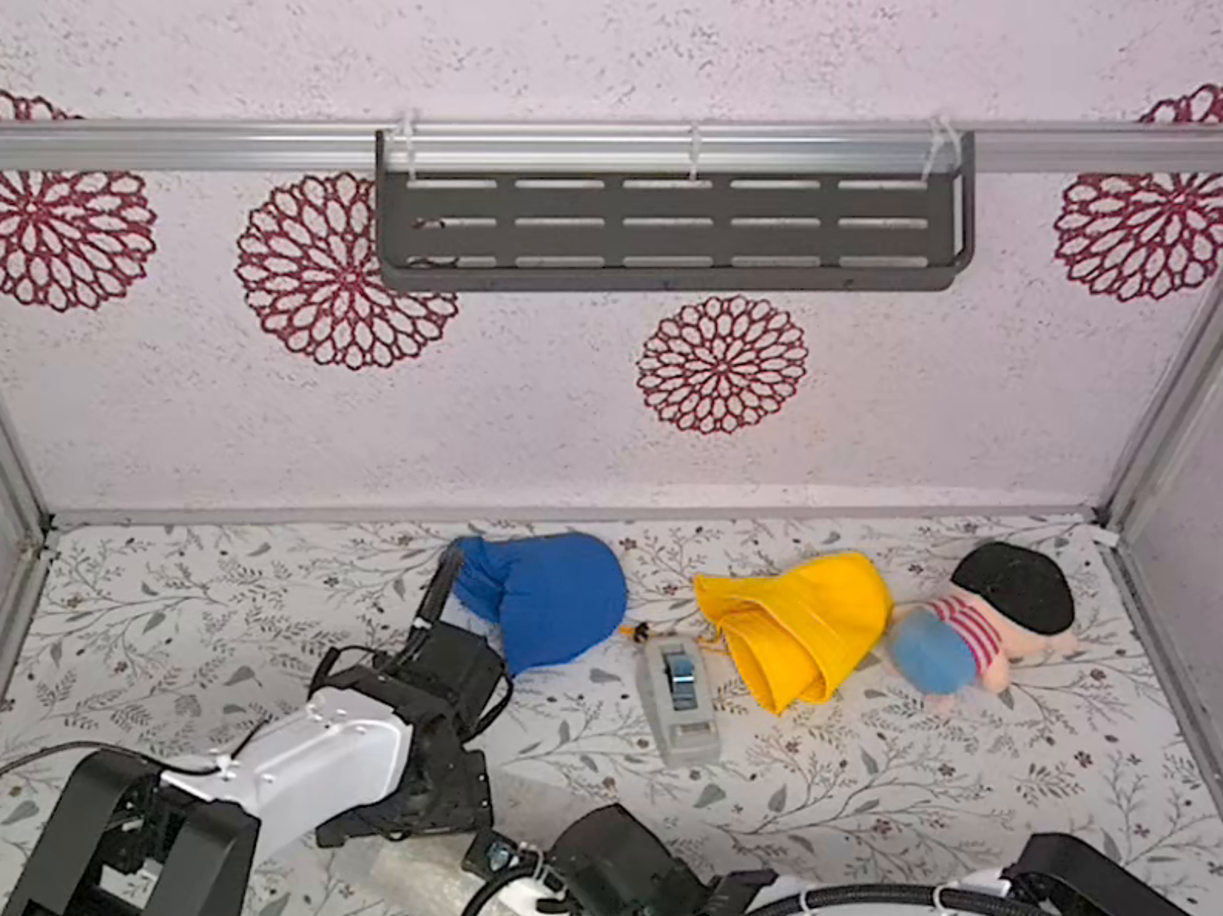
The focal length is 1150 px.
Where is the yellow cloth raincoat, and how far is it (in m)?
(795, 629), 1.045 m
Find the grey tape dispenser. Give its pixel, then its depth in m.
(680, 668), 1.050 m
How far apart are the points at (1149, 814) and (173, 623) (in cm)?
93.1
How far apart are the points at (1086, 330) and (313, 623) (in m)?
0.81
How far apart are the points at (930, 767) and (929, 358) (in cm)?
41.3
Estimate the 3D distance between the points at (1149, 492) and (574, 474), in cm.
61.9
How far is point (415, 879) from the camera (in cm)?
91.0
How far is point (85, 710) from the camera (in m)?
1.08
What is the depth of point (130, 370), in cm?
113.3
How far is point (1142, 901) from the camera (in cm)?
51.8
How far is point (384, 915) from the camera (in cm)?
95.1
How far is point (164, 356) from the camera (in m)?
1.12
